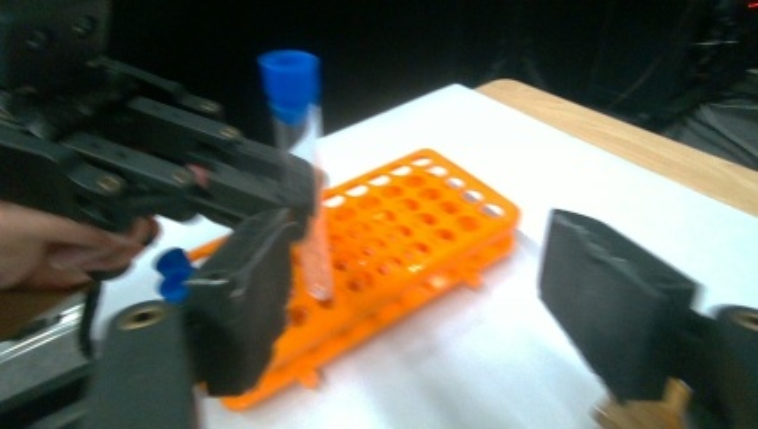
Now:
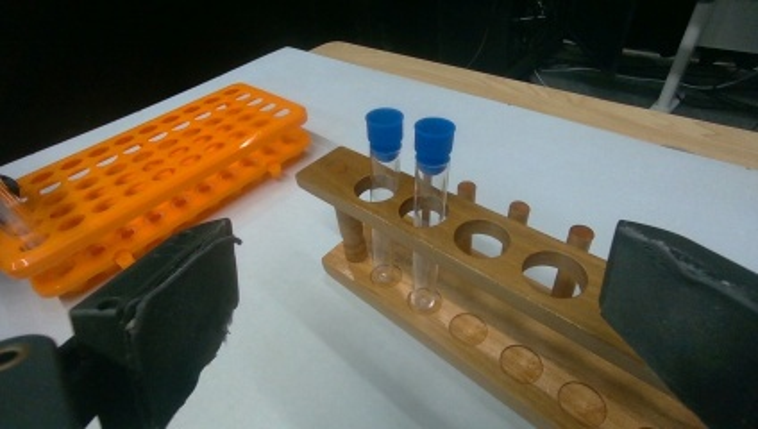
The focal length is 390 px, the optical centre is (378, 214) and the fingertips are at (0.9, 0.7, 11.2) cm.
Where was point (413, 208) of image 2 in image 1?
out of view
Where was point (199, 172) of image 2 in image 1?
[401, 284]
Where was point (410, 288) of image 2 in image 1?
out of view
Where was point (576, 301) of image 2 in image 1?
out of view
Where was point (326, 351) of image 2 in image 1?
out of view
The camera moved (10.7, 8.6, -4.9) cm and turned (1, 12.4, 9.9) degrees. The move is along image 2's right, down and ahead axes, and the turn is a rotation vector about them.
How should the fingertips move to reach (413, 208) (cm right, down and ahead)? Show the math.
Match in image 1: out of view, so can't triangulate
Depth by eye ≈ 17.7 cm
Right of the camera = (x - centre x) × depth / focal length = (413 - 378) × 17.7 / 390 = 1.6 cm
Down from the camera = (y - centre y) × depth / focal length = (208 - 214) × 17.7 / 390 = -0.3 cm
Offset = (right, down, depth) - fingertips = (1.6, -0.3, 17.7) - (0.9, 0.7, 11.2) = (0.7, -1.0, 6.5) cm
Between the fingers? no
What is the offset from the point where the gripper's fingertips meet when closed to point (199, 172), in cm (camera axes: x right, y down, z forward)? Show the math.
Match in image 1: (401, 284)
Lens distortion: small
With the camera's turn undone = (401, 284) rotated by (-1, -12.4, -9.9) degrees = (329, 294)
Shift in x = 329 - 199 = 130 px
Pixels from centre = 329 - 378 = -49 px
Depth = (focal length × move right - pixels from centre × move ahead) / shift = (390 × 10.7 - (-49) × (-4.9)) / 130 = (4173 - 240.1) / 130 = 3932.9 / 130 = 30.3 cm
Right of the camera = (x - centre x) × depth / focal length = (199 - 378) × 30.3 / 390 = -13.9 cm
Down from the camera = (y - centre y) × depth / focal length = (172 - 214) × 30.3 / 390 = -3.3 cm
Offset = (right, down, depth) - fingertips = (-13.9, -3.3, 30.3) - (0.9, 0.7, 11.2) = (-14.8, -4.0, 19.1) cm
Between the fingers? no
